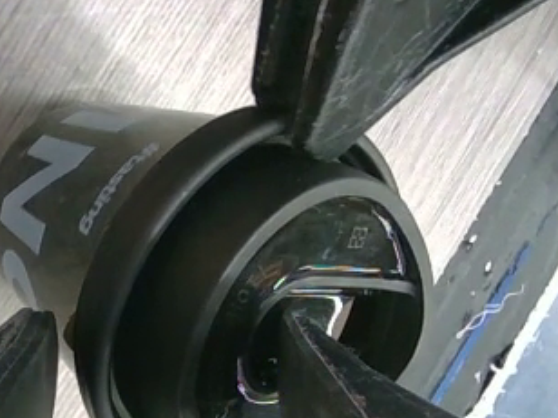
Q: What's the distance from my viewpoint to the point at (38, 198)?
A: 6.3 inches
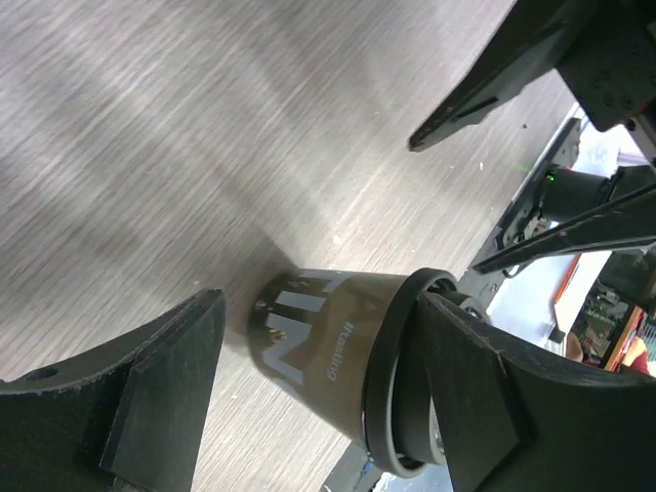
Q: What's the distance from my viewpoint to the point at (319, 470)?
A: 13.6 inches
